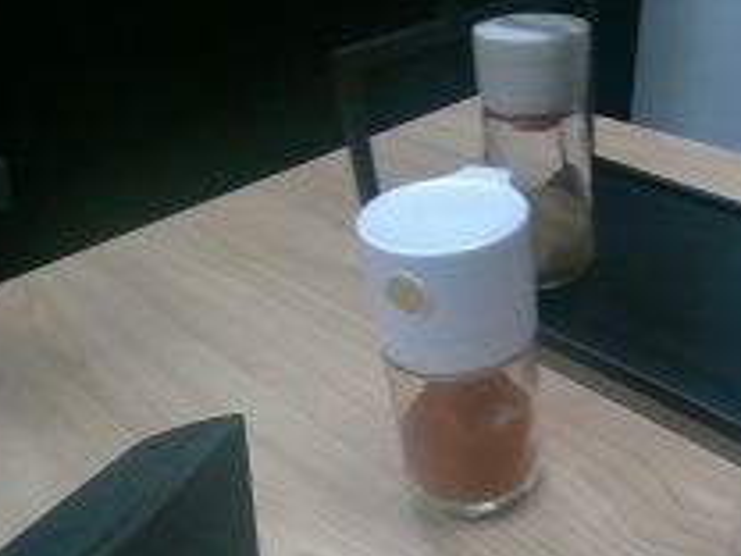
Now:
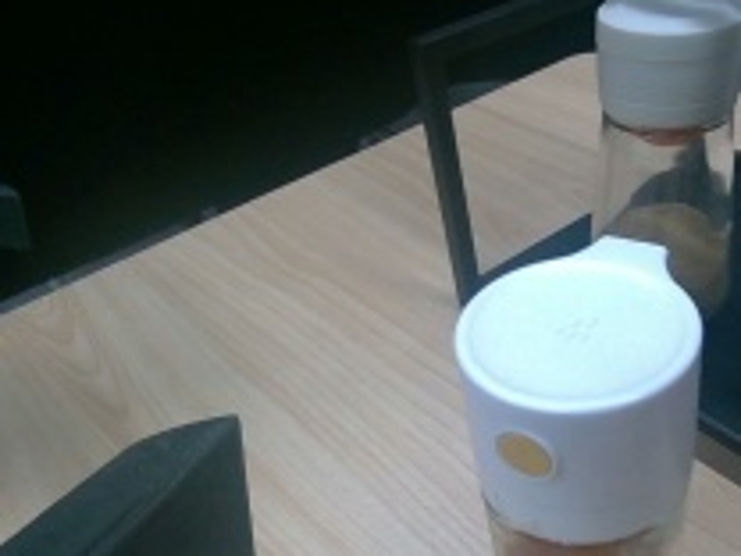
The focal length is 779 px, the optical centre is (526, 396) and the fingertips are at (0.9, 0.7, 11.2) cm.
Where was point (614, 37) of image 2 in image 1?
[485, 44]
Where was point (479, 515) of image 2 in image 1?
[388, 418]
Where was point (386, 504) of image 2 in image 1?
[311, 418]
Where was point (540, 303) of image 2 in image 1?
[418, 204]
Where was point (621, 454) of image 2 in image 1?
[477, 288]
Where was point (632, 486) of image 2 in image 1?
[488, 318]
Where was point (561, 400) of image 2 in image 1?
[429, 248]
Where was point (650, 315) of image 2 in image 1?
[496, 205]
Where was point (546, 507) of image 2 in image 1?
[423, 341]
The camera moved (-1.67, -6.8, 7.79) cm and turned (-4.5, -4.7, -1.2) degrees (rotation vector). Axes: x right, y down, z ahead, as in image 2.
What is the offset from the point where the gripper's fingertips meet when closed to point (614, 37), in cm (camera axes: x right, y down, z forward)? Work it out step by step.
Match in image 1: (485, 44)
Lens distortion: small
With the camera's turn undone = (485, 44) rotated by (4.5, 4.7, 1.2) degrees = (557, -32)
Shift in y = -32 − 37 = -69 px
Pixels from centre = -32 − 396 = -428 px
Depth = (focal length × move down − pixels from centre × move ahead) ÷ shift = (779 × (-6.8) − (-428) × 7.79) ÷ (-69) = (-5297.2 − (-3334.12)) ÷ (-69) = -1963.08 ÷ (-69) = 28.5 cm
Right of the camera = (x − centre x) × depth ÷ focal length = (614 − 526) × 28.5 ÷ 779 = 3.2 cm
Down from the camera = (y − centre y) × depth ÷ focal length = (37 − 396) × 28.5 ÷ 779 = -13.1 cm
Offset = (right, down, depth) − fingertips = (3.2, -13.1, 28.5) − (0.9, 0.7, 11.2) = (2.3, -13.8, 17.3) cm
Would the fingertips close on that exact spot? no
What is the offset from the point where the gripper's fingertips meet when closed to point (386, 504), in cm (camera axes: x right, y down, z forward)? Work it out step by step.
Match in image 1: (311, 418)
Lens distortion: small
With the camera's turn undone = (311, 418) rotated by (4.5, 4.7, 1.2) degrees = (378, 353)
Shift in y = 353 − 504 = -151 px
Pixels from centre = 353 − 396 = -43 px
Depth = (focal length × move down − pixels from centre × move ahead) ÷ shift = (779 × (-6.8) − (-43) × 7.79) ÷ (-151) = (-5297.2 − (-334.97)) ÷ (-151) = -4962.23 ÷ (-151) = 32.9 cm
Right of the camera = (x − centre x) × depth ÷ focal length = (386 − 526) × 32.9 ÷ 779 = -5.9 cm
Down from the camera = (y − centre y) × depth ÷ focal length = (504 − 396) × 32.9 ÷ 779 = 4.6 cm
Offset = (right, down, depth) − fingertips = (-5.9, 4.6, 32.9) − (0.9, 0.7, 11.2) = (-6.8, 3.9, 21.7) cm
Would the fingertips close on that exact spot? no
